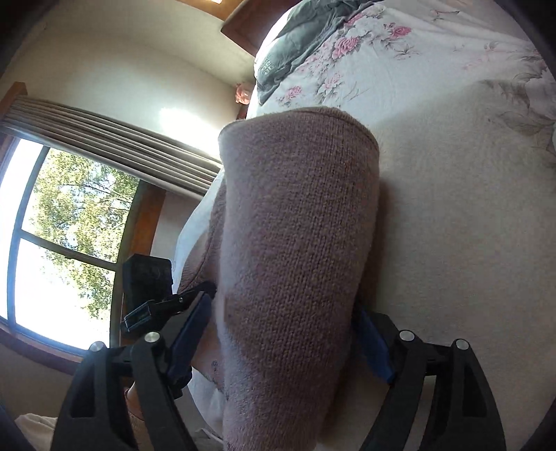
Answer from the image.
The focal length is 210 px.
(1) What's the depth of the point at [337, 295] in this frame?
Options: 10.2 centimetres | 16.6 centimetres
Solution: 10.2 centimetres
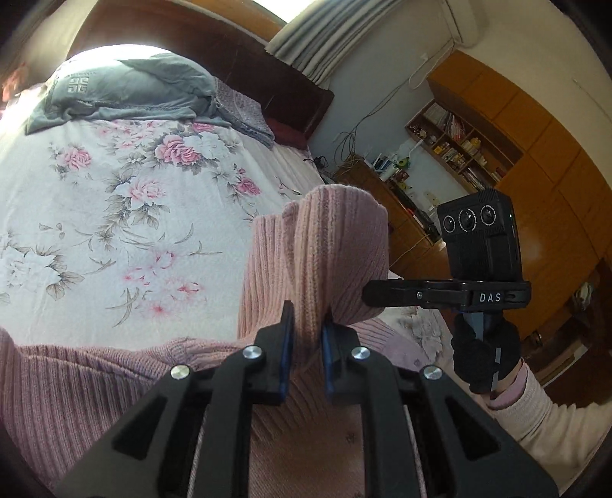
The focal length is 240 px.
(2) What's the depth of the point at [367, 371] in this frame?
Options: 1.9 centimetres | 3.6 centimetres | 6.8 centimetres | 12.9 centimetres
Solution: 6.8 centimetres
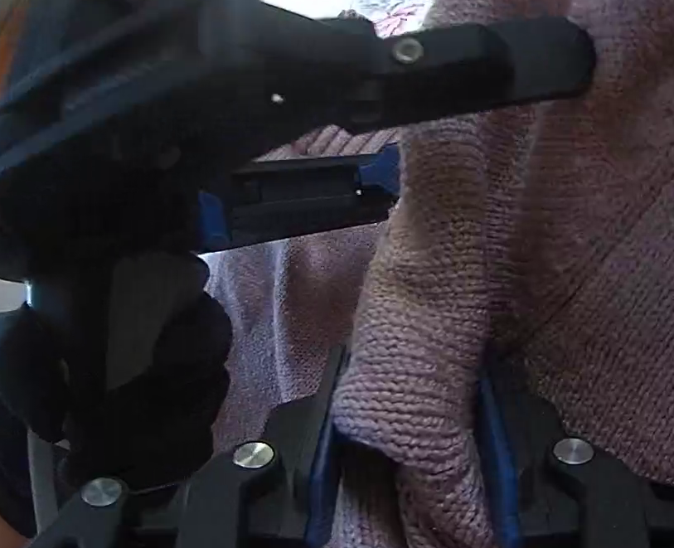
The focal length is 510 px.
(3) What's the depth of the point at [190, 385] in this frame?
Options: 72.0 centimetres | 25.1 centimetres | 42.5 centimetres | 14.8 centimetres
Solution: 14.8 centimetres
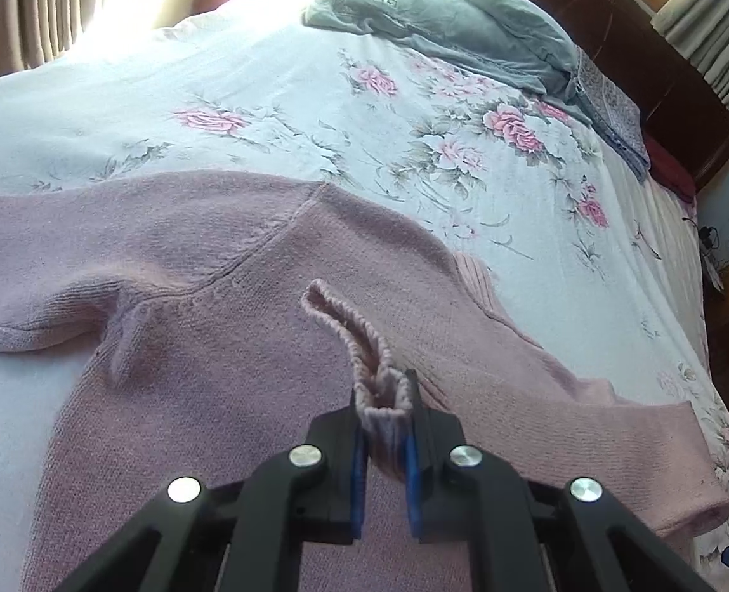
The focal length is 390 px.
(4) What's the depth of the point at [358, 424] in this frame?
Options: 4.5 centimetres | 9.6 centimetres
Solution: 9.6 centimetres
